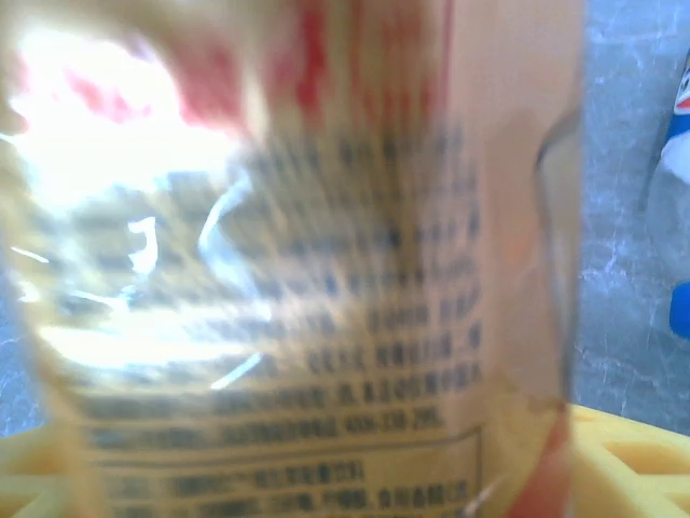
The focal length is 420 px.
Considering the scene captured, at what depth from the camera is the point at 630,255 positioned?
0.230 meters

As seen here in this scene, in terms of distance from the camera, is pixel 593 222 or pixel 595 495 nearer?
pixel 595 495

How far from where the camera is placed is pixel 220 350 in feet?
0.167

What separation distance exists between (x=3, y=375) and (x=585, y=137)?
0.489 m

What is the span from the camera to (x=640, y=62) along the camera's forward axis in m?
0.285

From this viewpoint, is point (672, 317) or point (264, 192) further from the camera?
point (672, 317)

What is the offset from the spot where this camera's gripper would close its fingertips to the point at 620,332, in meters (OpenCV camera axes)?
(0.138, 0.004, 0.121)

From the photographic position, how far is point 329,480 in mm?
51

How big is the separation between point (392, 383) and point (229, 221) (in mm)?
28

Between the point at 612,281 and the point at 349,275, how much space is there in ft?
0.742

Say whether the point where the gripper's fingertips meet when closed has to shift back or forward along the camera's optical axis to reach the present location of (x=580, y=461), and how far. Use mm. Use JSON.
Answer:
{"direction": "back", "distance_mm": 28}

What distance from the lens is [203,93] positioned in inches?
1.97

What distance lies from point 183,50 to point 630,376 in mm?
235

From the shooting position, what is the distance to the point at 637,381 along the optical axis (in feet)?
0.662

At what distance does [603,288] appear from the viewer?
227 millimetres

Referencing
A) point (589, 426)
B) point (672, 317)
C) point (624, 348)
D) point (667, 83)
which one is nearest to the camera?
point (589, 426)

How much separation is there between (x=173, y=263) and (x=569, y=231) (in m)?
0.249

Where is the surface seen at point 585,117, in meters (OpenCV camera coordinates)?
(0.158, -0.093, 0.280)

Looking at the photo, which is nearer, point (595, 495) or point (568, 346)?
point (595, 495)

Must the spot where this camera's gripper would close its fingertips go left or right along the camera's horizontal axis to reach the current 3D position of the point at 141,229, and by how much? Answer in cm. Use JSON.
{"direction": "left", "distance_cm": 2.5}

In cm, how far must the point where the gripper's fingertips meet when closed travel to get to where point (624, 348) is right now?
18.1

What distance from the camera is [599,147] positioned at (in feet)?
0.874

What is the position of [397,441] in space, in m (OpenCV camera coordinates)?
(0.006, 0.023, 0.052)

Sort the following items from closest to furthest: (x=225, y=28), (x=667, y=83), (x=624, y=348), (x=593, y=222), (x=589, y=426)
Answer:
1. (x=225, y=28)
2. (x=589, y=426)
3. (x=624, y=348)
4. (x=593, y=222)
5. (x=667, y=83)

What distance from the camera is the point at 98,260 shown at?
0.049 m

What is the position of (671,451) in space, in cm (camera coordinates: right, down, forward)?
(5.2, 3.1, 6.7)

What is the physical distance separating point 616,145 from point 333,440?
0.940 feet
